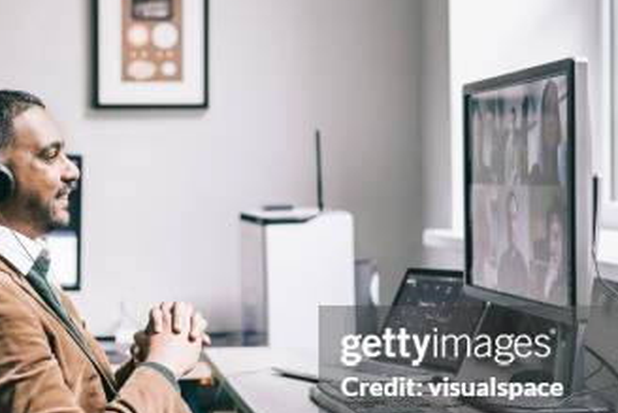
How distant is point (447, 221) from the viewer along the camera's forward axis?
360 centimetres

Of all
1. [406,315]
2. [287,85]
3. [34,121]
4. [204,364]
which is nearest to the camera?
[34,121]

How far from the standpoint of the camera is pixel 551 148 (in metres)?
2.01

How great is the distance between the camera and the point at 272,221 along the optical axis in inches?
132

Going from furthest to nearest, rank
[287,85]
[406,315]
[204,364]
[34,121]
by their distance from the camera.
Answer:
1. [287,85]
2. [204,364]
3. [406,315]
4. [34,121]

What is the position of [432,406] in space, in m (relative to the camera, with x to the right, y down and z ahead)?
(0.20, 0.33, 2.13)

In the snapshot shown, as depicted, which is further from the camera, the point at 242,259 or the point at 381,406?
the point at 242,259

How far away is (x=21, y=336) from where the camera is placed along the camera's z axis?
169 centimetres

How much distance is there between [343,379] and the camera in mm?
2303

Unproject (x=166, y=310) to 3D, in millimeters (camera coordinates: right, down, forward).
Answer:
(-225, 164, 2025)

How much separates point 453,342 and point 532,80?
68 cm

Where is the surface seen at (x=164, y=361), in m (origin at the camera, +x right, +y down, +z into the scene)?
(-0.22, 0.23, 1.92)

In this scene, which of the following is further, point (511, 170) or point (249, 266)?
point (249, 266)

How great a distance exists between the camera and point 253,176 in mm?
3815

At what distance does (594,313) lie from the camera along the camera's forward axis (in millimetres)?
2635

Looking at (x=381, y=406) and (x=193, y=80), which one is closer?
(x=381, y=406)

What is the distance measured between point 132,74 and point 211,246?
1.82ft

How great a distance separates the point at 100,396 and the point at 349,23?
2187 mm

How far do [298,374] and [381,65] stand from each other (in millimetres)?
1567

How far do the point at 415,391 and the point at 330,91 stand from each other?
172cm

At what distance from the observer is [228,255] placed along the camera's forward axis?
12.5 ft

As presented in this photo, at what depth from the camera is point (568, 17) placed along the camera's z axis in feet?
11.2

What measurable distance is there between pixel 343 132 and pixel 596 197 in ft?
6.16
